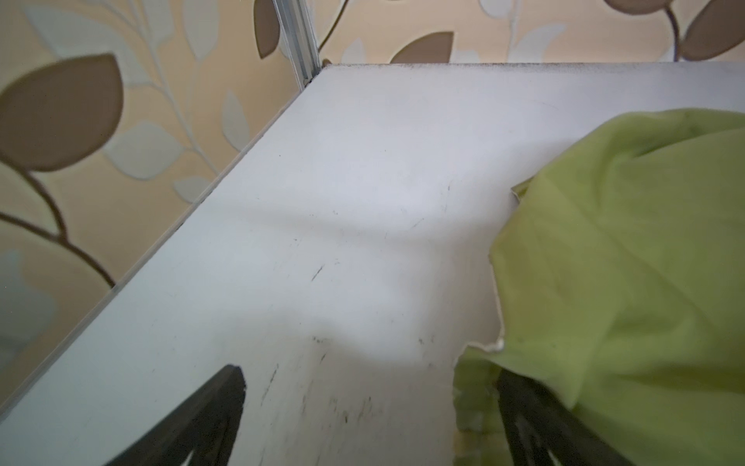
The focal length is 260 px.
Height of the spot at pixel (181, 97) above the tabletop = 60 mm
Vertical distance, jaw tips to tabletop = 52 mm
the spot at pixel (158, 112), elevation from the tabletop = 61 mm
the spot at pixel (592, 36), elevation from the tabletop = 20 mm
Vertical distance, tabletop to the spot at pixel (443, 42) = 20 mm
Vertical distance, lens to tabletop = 156 mm
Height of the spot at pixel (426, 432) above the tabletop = 0 mm
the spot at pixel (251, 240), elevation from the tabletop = 0 mm
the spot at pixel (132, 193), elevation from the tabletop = 23 mm
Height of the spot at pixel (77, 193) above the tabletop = 47 mm
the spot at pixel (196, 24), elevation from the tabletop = 104 mm
